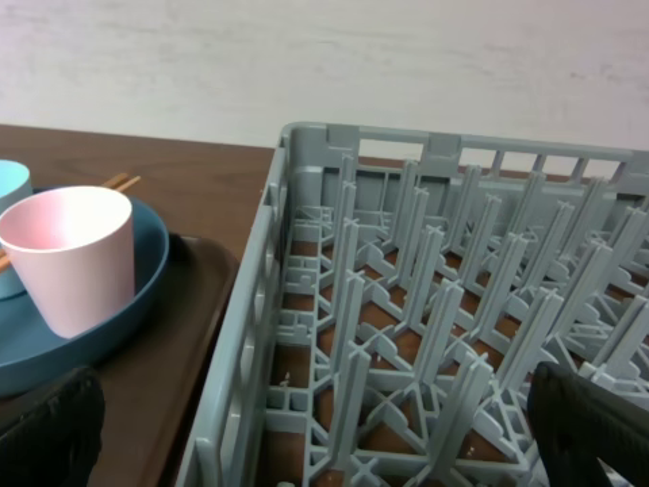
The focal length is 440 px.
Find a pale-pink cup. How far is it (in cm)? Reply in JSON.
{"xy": [64, 230], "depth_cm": 29.9}
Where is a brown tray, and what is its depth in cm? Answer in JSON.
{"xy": [152, 372], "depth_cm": 28.1}
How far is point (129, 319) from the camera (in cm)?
27.1
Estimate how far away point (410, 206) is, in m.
0.404
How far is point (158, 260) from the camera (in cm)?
32.2
